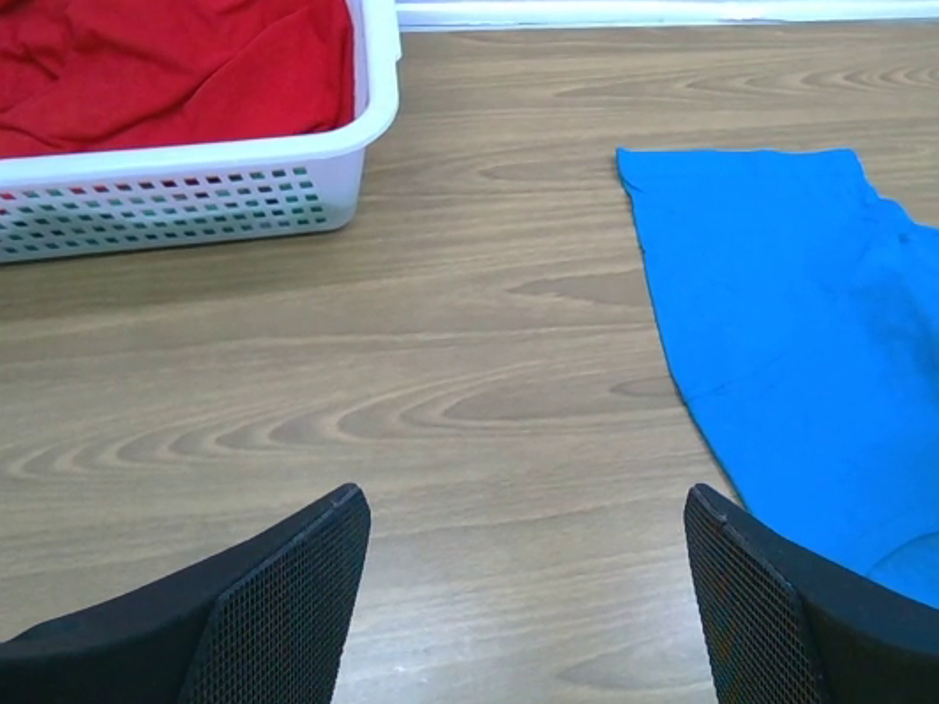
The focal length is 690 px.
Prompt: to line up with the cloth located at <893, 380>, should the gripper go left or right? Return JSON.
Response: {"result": "right"}

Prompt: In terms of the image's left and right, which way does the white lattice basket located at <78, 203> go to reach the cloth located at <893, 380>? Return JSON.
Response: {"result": "right"}

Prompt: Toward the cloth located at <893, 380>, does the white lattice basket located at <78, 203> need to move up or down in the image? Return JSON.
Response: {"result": "down"}

